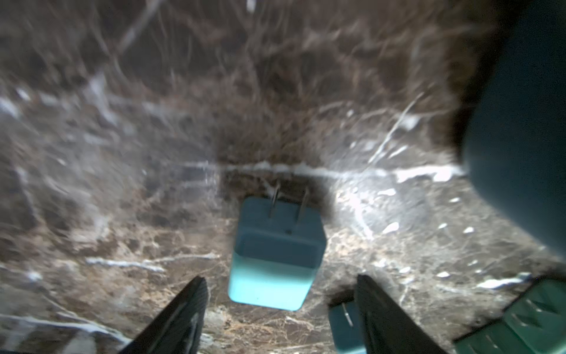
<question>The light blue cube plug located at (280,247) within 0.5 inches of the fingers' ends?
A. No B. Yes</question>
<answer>A</answer>
